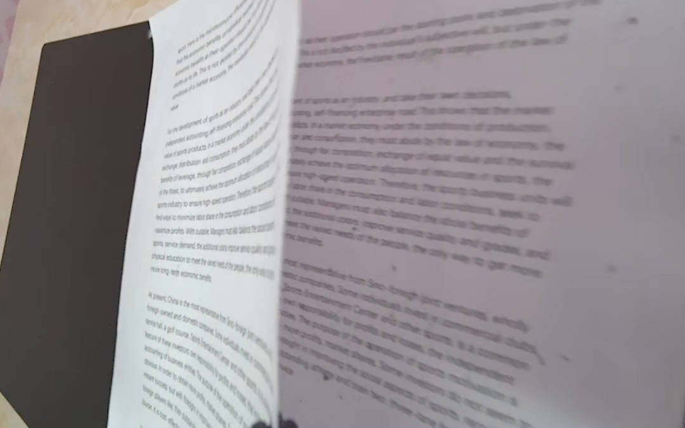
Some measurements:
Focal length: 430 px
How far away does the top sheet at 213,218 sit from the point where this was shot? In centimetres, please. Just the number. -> 22.4
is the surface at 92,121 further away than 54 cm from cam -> no
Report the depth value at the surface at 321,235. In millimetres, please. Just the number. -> 192
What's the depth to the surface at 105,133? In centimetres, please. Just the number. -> 29.9
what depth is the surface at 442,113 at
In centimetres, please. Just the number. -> 17.3
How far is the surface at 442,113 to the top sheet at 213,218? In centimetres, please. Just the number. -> 12.5
